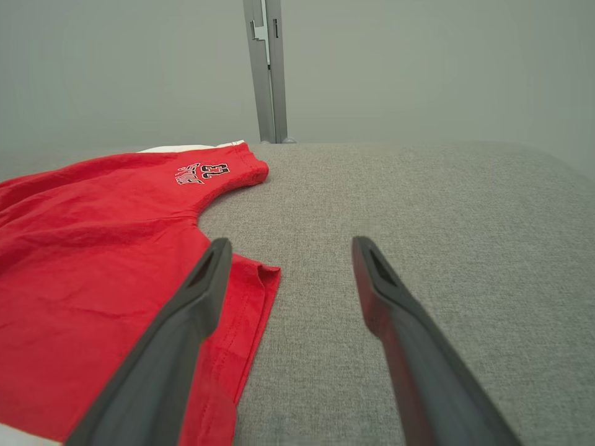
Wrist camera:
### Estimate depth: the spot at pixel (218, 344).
0.180 m.

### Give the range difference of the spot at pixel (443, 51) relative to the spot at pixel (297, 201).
0.328 m.

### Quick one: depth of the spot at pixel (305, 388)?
0.167 m.

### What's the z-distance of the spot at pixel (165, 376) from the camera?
0.061 m.

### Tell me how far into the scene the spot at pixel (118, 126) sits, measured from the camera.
0.746 m.

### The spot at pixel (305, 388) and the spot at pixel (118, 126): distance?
0.808 m.

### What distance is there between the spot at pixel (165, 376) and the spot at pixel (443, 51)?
0.751 m.

